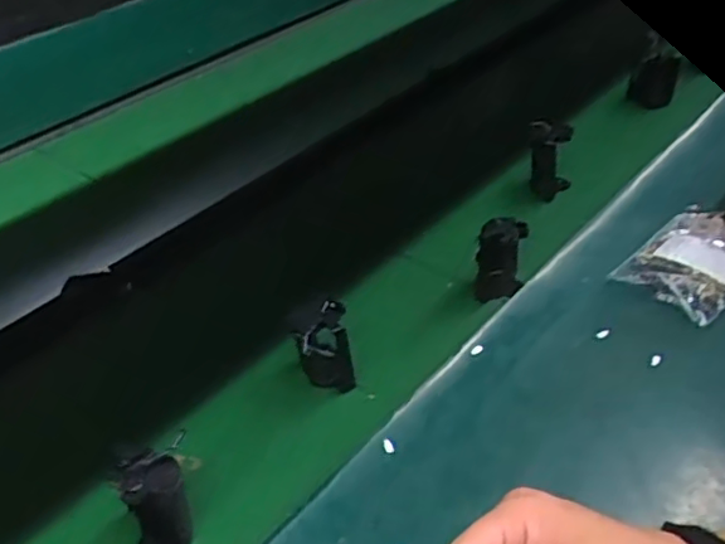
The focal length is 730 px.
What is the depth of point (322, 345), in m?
0.568
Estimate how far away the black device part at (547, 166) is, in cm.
79.4
